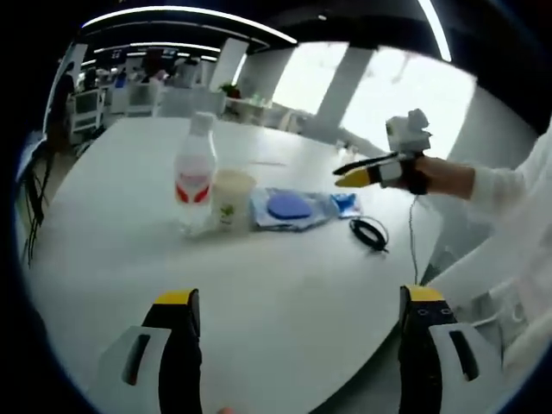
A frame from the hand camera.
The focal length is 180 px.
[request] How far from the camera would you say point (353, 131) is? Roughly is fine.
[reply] 255 centimeters or so.
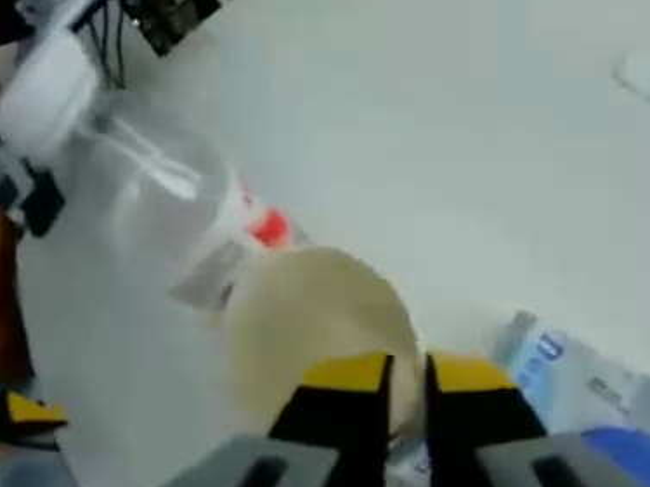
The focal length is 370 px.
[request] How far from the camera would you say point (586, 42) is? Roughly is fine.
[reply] 20 centimeters or so.
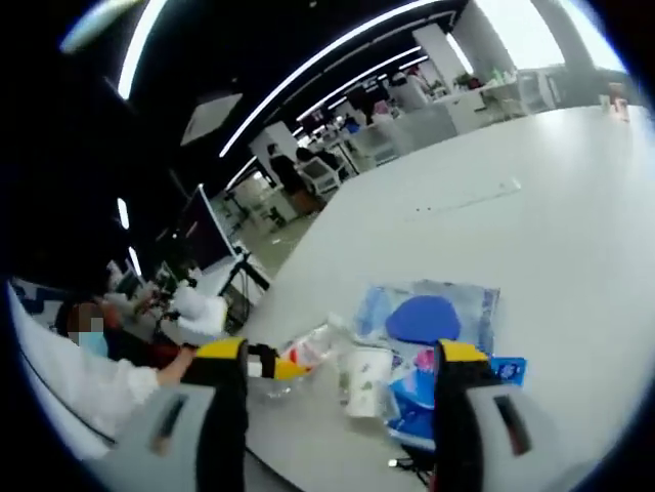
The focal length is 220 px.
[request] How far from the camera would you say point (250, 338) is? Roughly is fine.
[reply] 50 centimeters or so.
